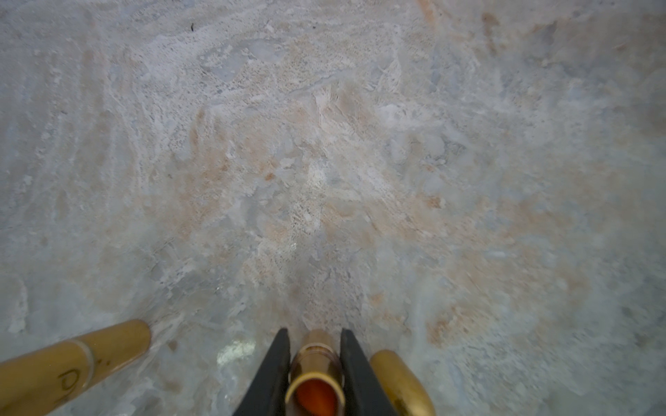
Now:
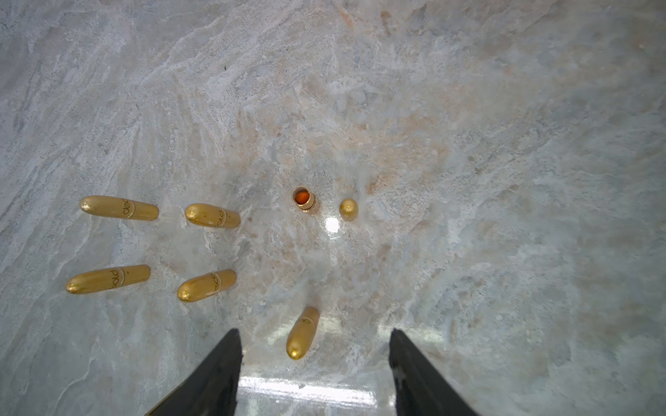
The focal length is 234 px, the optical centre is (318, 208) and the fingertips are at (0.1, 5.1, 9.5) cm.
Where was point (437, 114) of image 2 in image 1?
[569, 212]
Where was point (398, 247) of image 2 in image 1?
out of view
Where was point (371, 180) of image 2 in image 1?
[440, 315]
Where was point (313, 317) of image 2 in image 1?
out of view
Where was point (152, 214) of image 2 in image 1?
out of view
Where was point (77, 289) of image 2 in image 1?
out of view
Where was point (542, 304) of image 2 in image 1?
out of view
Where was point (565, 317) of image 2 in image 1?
out of view
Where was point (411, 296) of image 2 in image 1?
out of view
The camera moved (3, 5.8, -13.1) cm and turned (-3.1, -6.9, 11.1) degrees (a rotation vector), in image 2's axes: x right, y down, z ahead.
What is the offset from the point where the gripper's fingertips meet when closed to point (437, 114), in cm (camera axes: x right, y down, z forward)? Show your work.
Same point in image 1: (569, 212)
Lens distortion: small
Corrected for the turn = (569, 212) rotated by (3.1, 6.9, -11.1) degrees = (635, 140)
Shift in x = 635 − 437 = 198 px
Pixels from centre = 635 − 318 = 317 px
Depth = (focal length × move right − pixels from centre × move ahead) / shift = (234 × 3 − 317 × (-13.1)) / 198 = (702 − (-4152.7)) / 198 = 4854.7 / 198 = 24.5 cm
Right of the camera ≈ 12.6 cm
Down from the camera ≈ -9.2 cm
Offset = (right, down, depth) − fingertips = (12.6, -9.2, 24.5) − (0.1, 5.1, 9.5) = (12.5, -14.3, 15.0) cm
Between the fingers? no
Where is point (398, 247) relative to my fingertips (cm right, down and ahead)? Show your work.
Same point in image 1: out of view, so can't triangulate
Estimated depth ≈ 23.5 cm
Right of the camera ≈ 8.0 cm
Down from the camera ≈ 3.7 cm
Offset = (right, down, depth) − fingertips = (8.0, 3.7, 23.5) − (0.1, 5.1, 9.5) = (7.9, -1.4, 14.0) cm
Between the fingers? no
